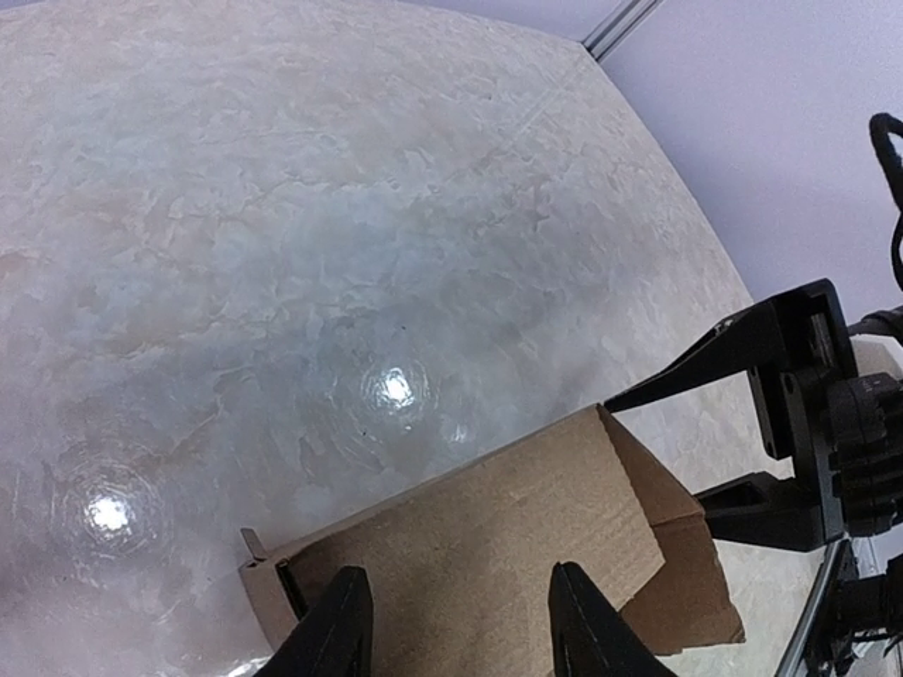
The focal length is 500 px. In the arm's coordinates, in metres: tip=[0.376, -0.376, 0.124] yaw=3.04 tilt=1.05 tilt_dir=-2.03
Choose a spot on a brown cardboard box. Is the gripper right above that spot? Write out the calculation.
Brown cardboard box: pixel (459, 553)
Spot straight below the gripper: (427, 586)
Error right in the picture ≈ 0.008 m
Error up in the picture ≈ 0.008 m
Picture right, in the arm's axes = (cos(yaw), sin(yaw)) = (cos(3.04), sin(3.04)) = (-0.995, 0.101)
Picture up, in the arm's axes = (-sin(yaw), cos(yaw)) = (-0.101, -0.995)
Move = error right × picture right + error up × picture up = 0.008 × (-0.995, 0.101) + 0.008 × (-0.101, -0.995) = (-0.009, -0.007) m
New position = tip + move = (0.376, -0.376) + (-0.009, -0.007) = (0.367, -0.383) m
Distance to move = √((-0.009)² + (-0.007)²) = 0.011 m
Lined up (within 0.02 m)? 0.011 < 0.02, so yes
